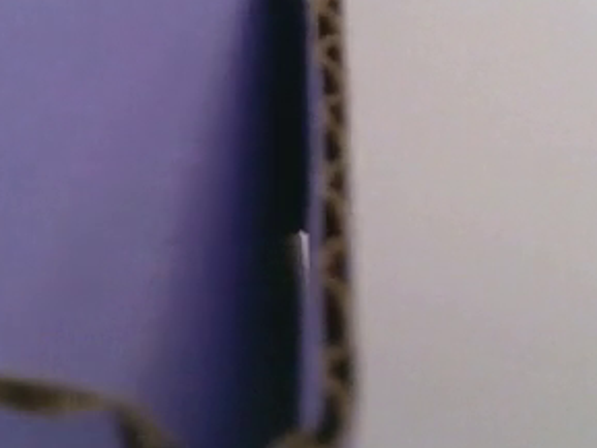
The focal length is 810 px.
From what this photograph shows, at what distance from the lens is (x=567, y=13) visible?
0.272m

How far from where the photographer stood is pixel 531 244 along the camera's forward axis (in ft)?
0.799

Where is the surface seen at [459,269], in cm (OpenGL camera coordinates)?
(4.8, -1.3, -24.0)

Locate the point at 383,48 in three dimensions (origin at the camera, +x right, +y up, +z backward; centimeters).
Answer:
(2.8, 5.8, -26.5)

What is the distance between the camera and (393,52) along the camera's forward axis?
0.870 feet

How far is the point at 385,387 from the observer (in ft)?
0.749

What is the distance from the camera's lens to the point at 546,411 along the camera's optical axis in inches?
8.93

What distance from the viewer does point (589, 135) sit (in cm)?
25.6

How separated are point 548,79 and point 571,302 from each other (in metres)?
0.075

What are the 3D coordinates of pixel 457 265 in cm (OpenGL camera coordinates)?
(4.7, -1.2, -24.1)

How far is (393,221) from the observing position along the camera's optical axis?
0.245 metres

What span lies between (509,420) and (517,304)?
0.111ft

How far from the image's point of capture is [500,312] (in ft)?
0.775

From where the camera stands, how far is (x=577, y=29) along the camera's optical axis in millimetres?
270
